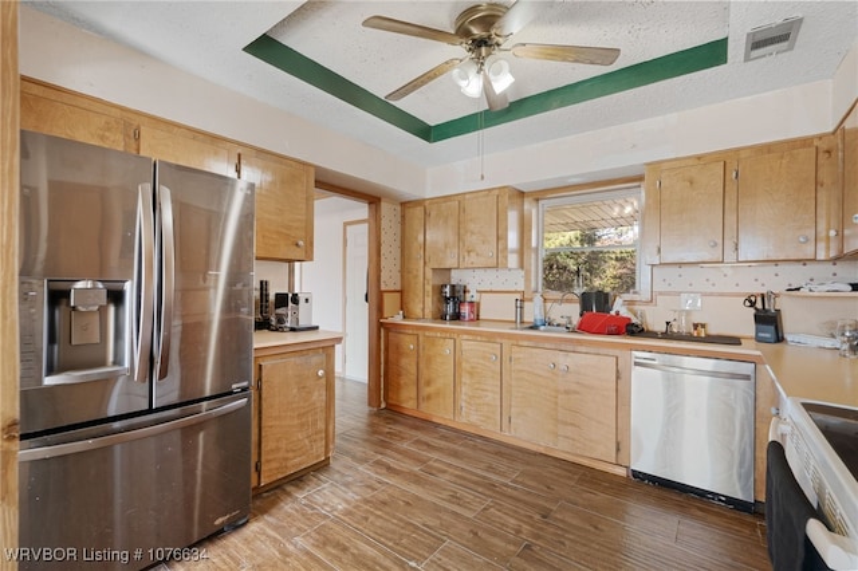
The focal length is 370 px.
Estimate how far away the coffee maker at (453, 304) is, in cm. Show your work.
Opposite edges: (452, 283), (452, 320)
Physical size ≈ 39.2 cm
Size in pixels = 320 - 283 = 37 px
Depth = focal length · physical size / size in pixels = 370 · 39.2 / 37 = 392.0 cm
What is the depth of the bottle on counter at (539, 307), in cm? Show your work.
Opposite edges: (539, 292), (539, 327)
Physical size ≈ 31.6 cm
Size in pixels = 327 - 292 = 35 px
Depth = focal length · physical size / size in pixels = 370 · 31.6 / 35 = 334.1 cm
